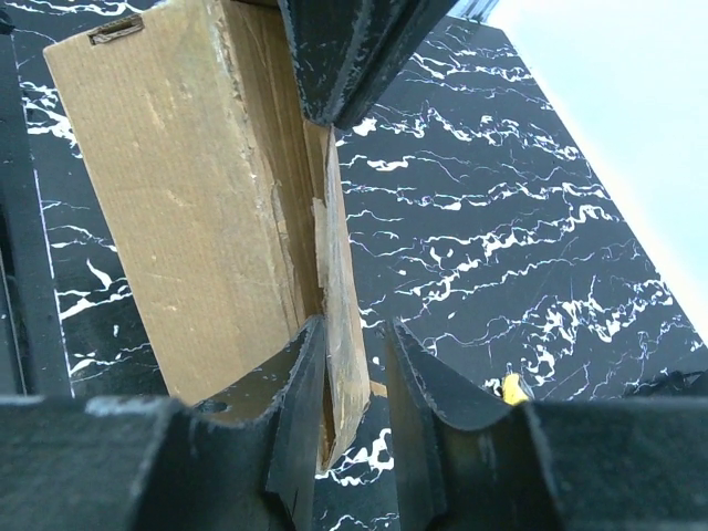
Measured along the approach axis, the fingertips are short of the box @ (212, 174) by 38 mm.
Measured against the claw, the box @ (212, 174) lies left.
